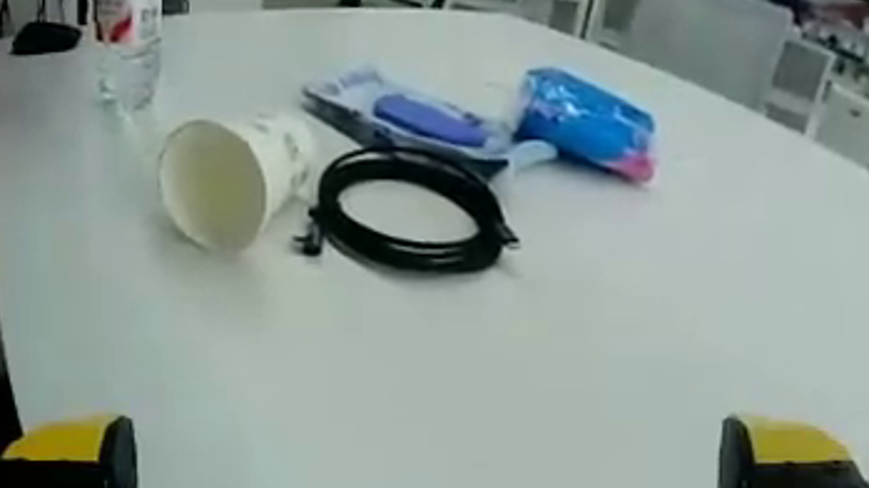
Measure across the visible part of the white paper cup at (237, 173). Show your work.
Physical span ≈ 7.0 cm
Opposite edges: (237, 120), (237, 250)
Apparent span = 250 - 120 = 130 px
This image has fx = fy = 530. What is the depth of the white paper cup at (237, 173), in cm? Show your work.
Depth = focal length · physical span / apparent span = 530 · 7.0 / 130 = 28.5 cm
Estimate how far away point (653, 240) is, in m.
0.37
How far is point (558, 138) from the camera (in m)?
0.46
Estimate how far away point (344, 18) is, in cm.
89.5
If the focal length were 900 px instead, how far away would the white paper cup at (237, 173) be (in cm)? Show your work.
Depth = focal length · physical span / apparent span = 900 · 7.0 / 130 = 48.5 cm
